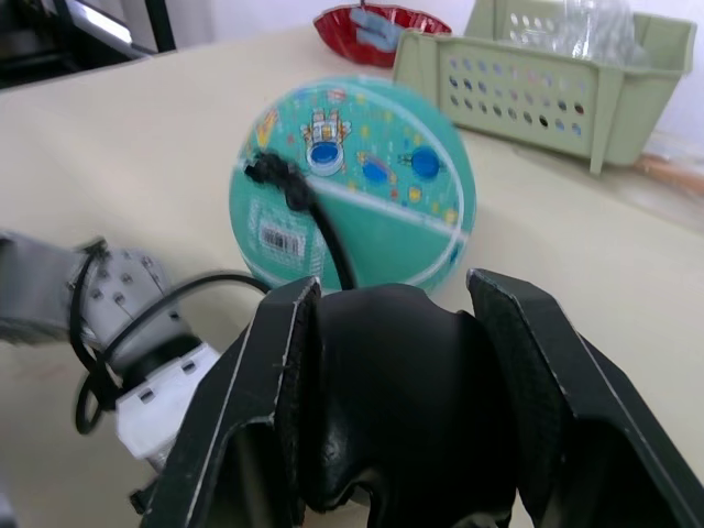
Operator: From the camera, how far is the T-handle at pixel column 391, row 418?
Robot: 66 millimetres
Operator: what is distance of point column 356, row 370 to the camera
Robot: 71 millimetres
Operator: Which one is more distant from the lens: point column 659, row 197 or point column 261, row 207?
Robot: Point column 659, row 197
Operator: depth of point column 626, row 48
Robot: 453 millimetres
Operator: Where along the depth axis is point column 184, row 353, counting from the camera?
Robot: 240 millimetres
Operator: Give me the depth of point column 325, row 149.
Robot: 240 millimetres
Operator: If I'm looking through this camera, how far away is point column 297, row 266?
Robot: 254 millimetres
